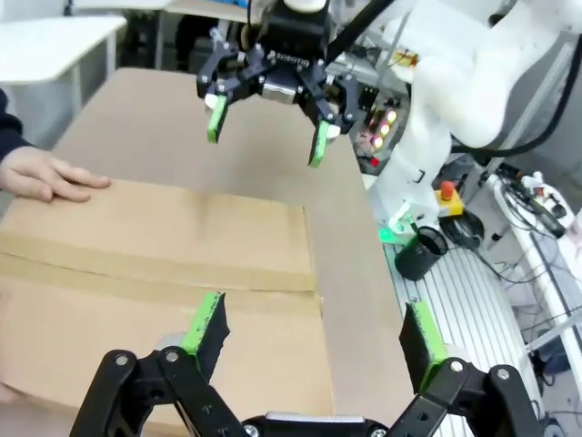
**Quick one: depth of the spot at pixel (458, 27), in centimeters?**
That's 138.0cm.

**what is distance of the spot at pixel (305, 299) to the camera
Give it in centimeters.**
30.8cm or so.

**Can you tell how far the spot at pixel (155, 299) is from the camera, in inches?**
10.5in from the camera.

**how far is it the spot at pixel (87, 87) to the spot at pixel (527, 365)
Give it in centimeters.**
About 253.0cm, straight-line.

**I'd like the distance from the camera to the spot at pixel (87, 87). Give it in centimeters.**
The camera is 173.4cm from the spot at pixel (87, 87).

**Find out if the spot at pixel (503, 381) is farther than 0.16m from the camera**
no

